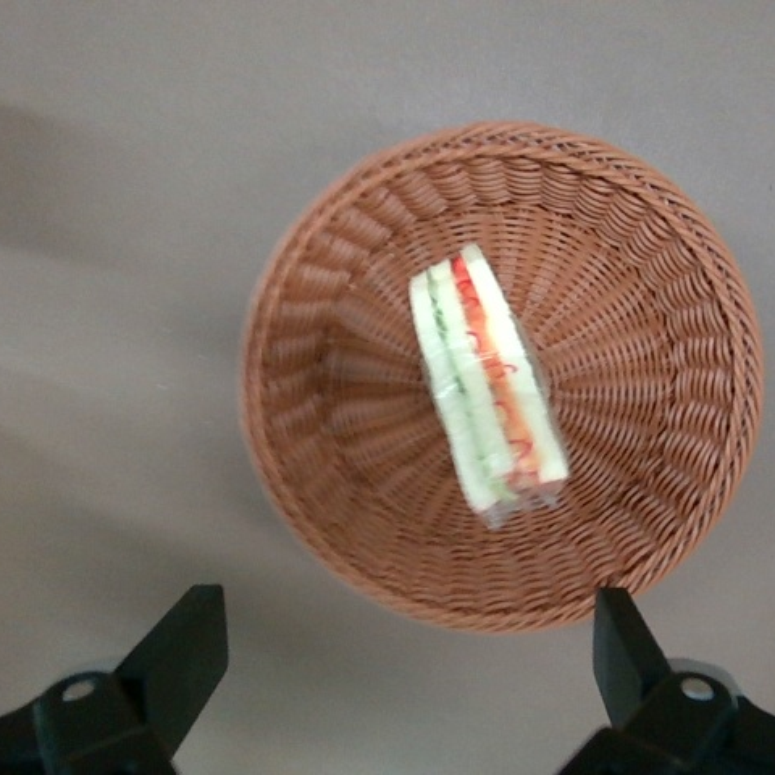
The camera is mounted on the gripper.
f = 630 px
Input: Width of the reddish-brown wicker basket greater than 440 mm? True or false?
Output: False
